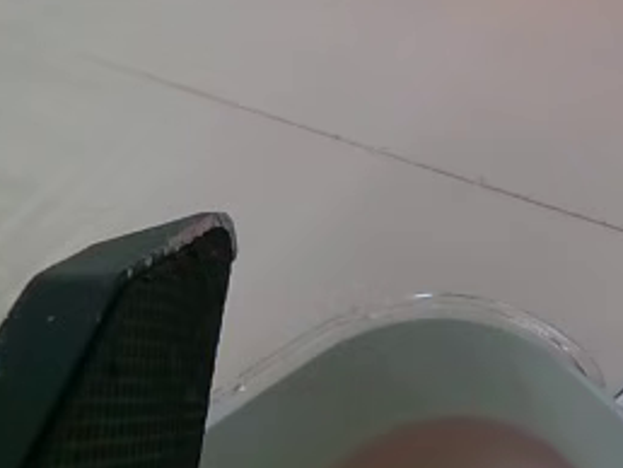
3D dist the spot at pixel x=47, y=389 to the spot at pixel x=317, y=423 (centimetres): 14.9
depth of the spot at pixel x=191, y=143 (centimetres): 37.6
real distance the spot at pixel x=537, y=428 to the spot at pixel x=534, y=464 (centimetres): 1.6
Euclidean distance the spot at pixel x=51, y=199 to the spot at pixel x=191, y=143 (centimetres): 5.5
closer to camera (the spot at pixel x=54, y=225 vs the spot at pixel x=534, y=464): spot at pixel x=534, y=464
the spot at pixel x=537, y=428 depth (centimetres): 19.8
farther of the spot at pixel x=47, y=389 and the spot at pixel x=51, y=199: spot at pixel x=51, y=199
